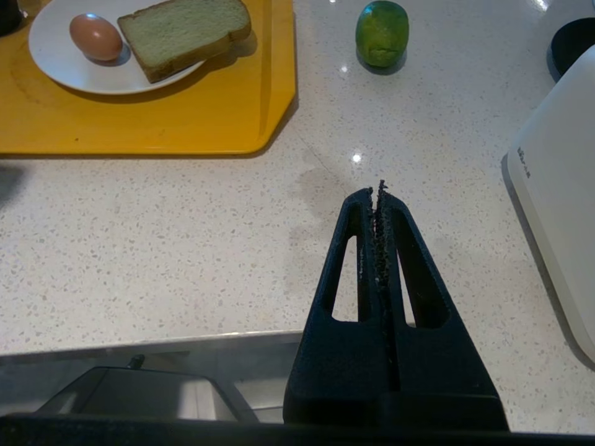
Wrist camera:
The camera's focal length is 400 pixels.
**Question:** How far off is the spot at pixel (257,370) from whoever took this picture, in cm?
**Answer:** 34.0

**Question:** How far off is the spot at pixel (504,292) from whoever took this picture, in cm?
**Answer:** 34.4

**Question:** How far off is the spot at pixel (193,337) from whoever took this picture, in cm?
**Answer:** 32.4

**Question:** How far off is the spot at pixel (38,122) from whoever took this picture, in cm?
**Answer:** 42.3

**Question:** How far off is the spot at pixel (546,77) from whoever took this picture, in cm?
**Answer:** 48.1

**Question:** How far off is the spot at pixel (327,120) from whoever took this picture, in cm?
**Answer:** 43.5

